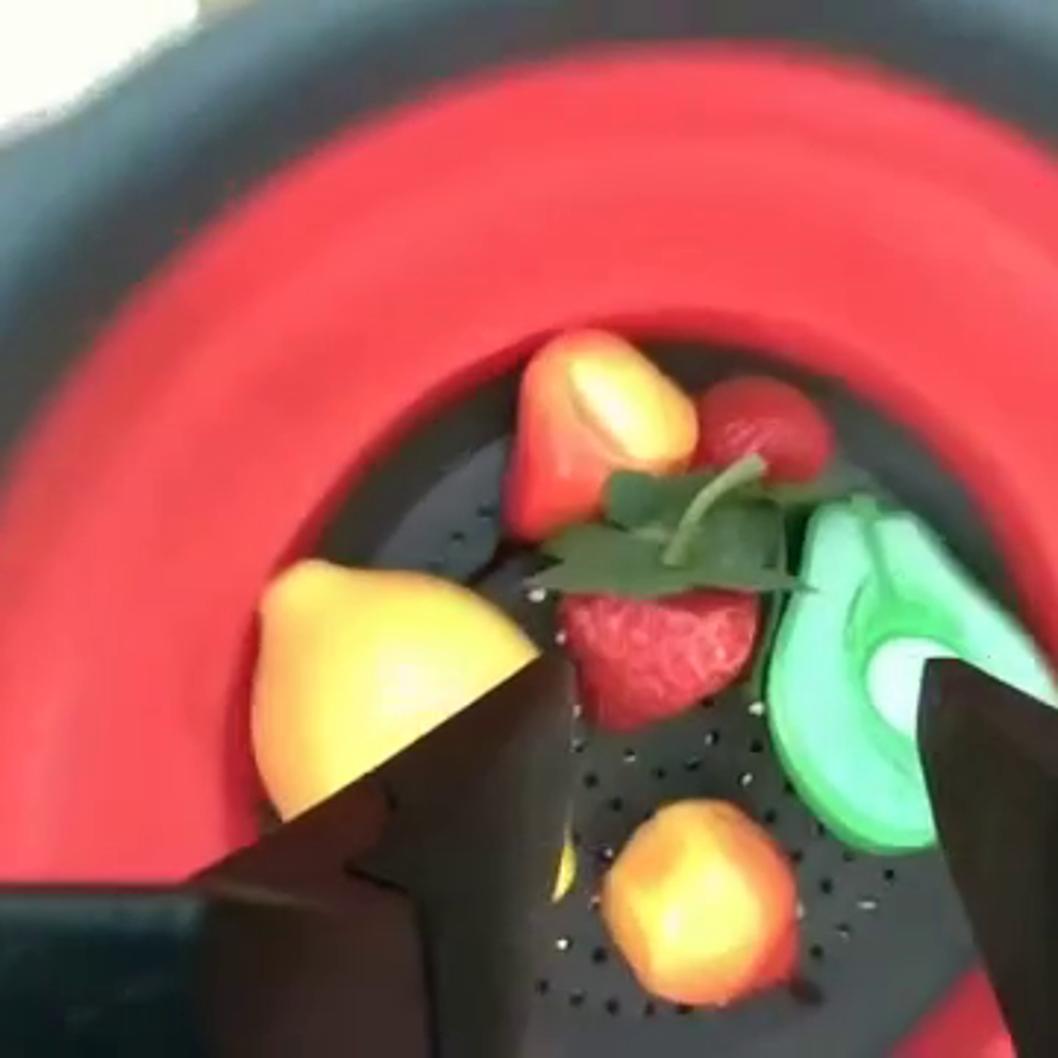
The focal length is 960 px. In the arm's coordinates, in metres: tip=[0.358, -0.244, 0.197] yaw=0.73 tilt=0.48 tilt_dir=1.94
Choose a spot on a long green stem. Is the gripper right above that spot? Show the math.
Long green stem: at (747, 471)
Where the gripper would land: (678, 672)
Error right in the picture ≈ 0.009 m
Error up in the picture ≈ 0.031 m
Picture right, in the arm's axes = (cos(yaw), sin(yaw)) = (cos(0.73), sin(0.73)) = (0.745, 0.667)
Picture up, in the arm's axes = (-sin(yaw), cos(yaw)) = (-0.667, 0.745)
Move = error right × picture right + error up × picture up = 0.009 × (0.745, 0.667) + 0.031 × (-0.667, 0.745) = (-0.014, 0.029) m
Goal = tip + move = (0.358, -0.244) + (-0.014, 0.029) = (0.344, -0.215) m
Length of the move = √((-0.014)² + 0.029²) = 0.032 m
Lined up (within 0.02 m)? 0.032 ≥ 0.02, so no
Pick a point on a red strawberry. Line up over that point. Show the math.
Red strawberry: at (653, 648)
Where the gripper would land: (678, 672)
Error right in the picture ≈ -0.004 m
Error up in the picture ≈ 0.004 m
Picture right, in the arm's axes = (cos(yaw), sin(yaw)) = (cos(0.73), sin(0.73)) = (0.745, 0.667)
Picture up, in the arm's axes = (-sin(yaw), cos(yaw)) = (-0.667, 0.745)
Move = error right × picture right + error up × picture up = -0.004 × (0.745, 0.667) + 0.004 × (-0.667, 0.745) = (-0.006, 0.000) m
Goal = tip + move = (0.358, -0.244) + (-0.006, 0.000) = (0.352, -0.244) m
Length of the move = √((-0.006)² + 0.000²) = 0.006 m
Lined up to begin with (within 0.02 m)? 0.006 < 0.02, so yes
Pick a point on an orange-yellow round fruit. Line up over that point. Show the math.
Orange-yellow round fruit: at (386, 645)
Where the gripper would land: (678, 672)
Error right in the picture ≈ -0.044 m
Error up in the picture ≈ 0.005 m
Picture right, in the arm's axes = (cos(yaw), sin(yaw)) = (cos(0.73), sin(0.73)) = (0.745, 0.667)
Picture up, in the arm's axes = (-sin(yaw), cos(yaw)) = (-0.667, 0.745)
Move = error right × picture right + error up × picture up = -0.044 × (0.745, 0.667) + 0.005 × (-0.667, 0.745) = (-0.036, -0.026) m
Goal = tip + move = (0.358, -0.244) + (-0.036, -0.026) = (0.322, -0.270) m
Length of the move = √((-0.036)² + (-0.026)²) = 0.044 m
Lined up to begin with (within 0.02 m)? 0.044 ≥ 0.02, so no
